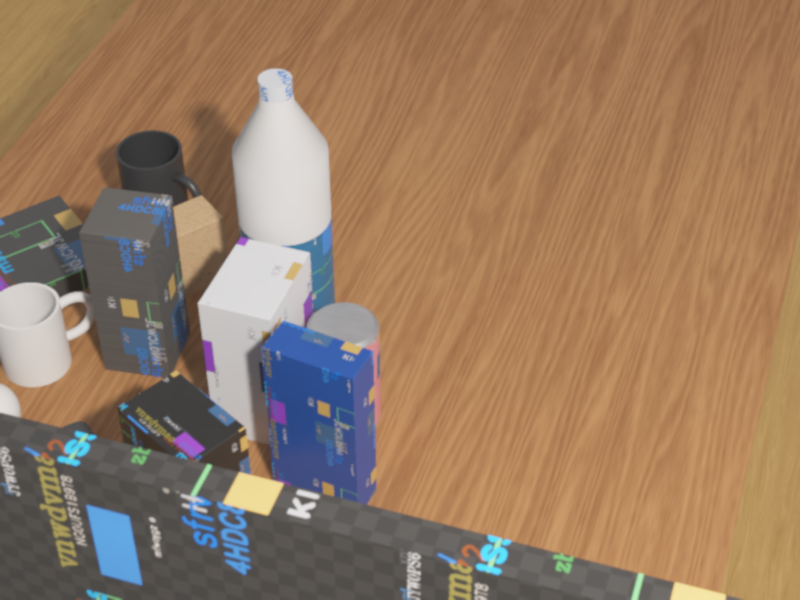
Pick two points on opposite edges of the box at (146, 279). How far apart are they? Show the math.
Actual size ≈ 9.3 cm
Edges: (90, 288), (182, 275)
Apparent size = sqrt((182 - 90)^2 + (288 - 275)^2) = 93 px
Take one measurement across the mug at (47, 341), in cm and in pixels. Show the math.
Actual size ≈ 9.5 cm
Edges: (47, 286), (47, 383)
Apparent size = 383 - 286 = 97 px
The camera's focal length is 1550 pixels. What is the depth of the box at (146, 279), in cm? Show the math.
Depth = focal length * actual size / apparent size = 1550 * 9.3 / 93 = 155.0 cm
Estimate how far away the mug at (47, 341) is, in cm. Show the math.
Depth = focal length * actual size / apparent size = 1550 * 9.5 / 97 = 151.8 cm
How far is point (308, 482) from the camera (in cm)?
139.2
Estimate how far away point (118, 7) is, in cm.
370.1
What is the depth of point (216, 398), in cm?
143.8
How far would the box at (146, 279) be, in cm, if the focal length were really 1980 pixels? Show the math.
Depth = focal length * actual size / apparent size = 1980 * 9.3 / 93 = 198.0 cm
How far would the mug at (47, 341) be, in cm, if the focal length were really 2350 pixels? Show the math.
Depth = focal length * actual size / apparent size = 2350 * 9.5 / 97 = 230.2 cm
